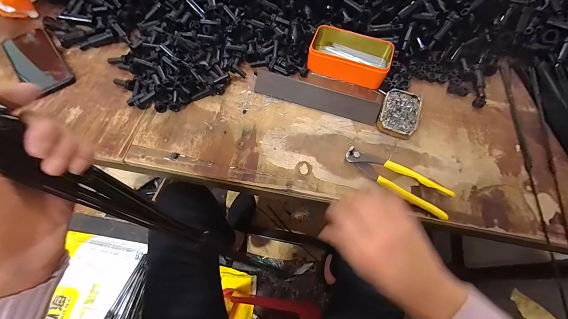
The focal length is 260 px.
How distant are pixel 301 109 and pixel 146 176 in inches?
26.98

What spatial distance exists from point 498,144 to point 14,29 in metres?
0.906

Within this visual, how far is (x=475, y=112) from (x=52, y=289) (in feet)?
2.010

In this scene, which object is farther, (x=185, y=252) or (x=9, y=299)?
(x=185, y=252)

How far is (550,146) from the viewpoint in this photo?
42.5cm

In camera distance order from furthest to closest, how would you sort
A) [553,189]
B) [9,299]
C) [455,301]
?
[553,189]
[455,301]
[9,299]

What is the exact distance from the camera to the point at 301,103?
457mm

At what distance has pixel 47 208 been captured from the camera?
8.21 inches

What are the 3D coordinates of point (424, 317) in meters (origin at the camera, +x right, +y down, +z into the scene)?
(0.141, 0.158, 0.257)

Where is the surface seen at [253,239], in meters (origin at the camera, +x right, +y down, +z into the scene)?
(-0.124, 0.324, 1.038)

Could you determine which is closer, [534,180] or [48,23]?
[534,180]

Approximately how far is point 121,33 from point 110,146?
237 millimetres

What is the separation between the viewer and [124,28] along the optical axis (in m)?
0.494

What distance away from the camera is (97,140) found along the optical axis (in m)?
0.407

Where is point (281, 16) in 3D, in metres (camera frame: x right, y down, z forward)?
(-0.005, -0.292, 0.526)

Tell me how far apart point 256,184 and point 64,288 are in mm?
1020

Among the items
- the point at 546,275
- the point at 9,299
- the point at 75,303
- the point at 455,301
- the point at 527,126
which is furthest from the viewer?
the point at 75,303

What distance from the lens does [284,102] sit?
456 millimetres

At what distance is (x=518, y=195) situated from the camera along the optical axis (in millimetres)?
391

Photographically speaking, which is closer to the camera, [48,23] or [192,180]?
[192,180]

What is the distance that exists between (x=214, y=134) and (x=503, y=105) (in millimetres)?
510

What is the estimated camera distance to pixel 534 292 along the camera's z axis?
1.880 ft

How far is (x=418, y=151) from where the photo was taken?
1.396 ft
